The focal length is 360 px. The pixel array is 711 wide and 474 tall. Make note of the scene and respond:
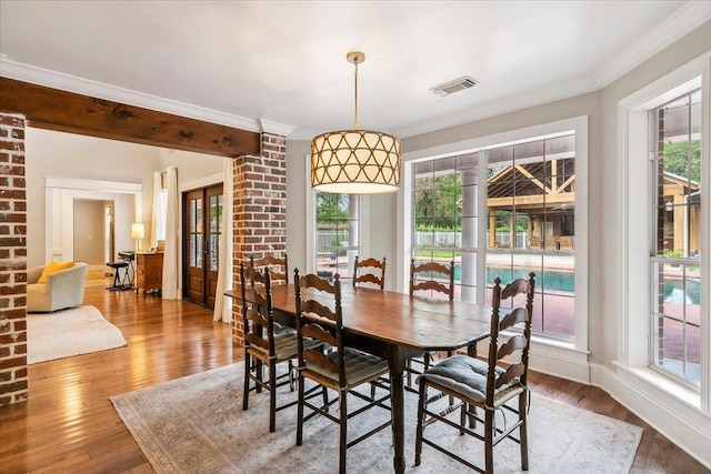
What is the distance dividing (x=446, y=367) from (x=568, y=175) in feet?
7.30

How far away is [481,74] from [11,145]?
3550mm

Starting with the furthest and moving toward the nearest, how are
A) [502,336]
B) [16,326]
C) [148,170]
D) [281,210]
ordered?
[148,170]
[281,210]
[502,336]
[16,326]

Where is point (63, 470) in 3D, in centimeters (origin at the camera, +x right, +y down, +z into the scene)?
(-158, 126, 197)

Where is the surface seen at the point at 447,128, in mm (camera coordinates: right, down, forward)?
(1007, -1197, 3994)

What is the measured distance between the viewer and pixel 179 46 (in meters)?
2.38

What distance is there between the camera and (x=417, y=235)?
14.6ft

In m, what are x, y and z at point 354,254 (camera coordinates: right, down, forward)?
(-0.01, 0.23, 4.73)

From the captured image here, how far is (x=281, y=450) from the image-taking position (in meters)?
2.15

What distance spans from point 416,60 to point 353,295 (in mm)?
1830

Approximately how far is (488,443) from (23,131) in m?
3.70

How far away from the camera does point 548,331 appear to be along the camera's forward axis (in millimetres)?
3430

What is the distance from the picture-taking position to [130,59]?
8.42 ft

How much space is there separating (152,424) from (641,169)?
3866mm

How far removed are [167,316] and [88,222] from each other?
25.9ft

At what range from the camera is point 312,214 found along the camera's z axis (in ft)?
14.8

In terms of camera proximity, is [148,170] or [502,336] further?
[148,170]

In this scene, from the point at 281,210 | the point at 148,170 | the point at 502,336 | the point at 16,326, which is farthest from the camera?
the point at 148,170

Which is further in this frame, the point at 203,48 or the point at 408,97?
the point at 408,97

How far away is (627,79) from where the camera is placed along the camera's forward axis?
264 centimetres

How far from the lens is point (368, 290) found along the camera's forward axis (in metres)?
3.21

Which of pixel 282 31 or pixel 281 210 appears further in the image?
pixel 281 210

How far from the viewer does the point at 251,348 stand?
8.68ft
